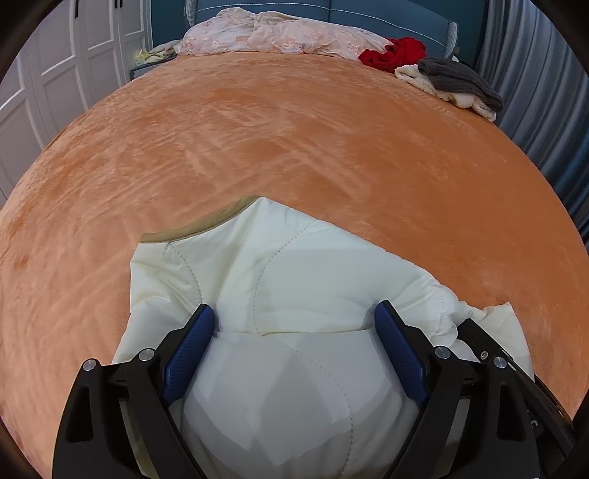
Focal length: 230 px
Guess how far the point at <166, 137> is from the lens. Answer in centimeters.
25

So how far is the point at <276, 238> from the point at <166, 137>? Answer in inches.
10

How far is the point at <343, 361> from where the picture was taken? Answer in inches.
4

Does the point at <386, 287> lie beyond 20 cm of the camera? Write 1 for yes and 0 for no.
0

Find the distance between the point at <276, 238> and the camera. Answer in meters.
0.12

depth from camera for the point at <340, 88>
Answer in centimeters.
42

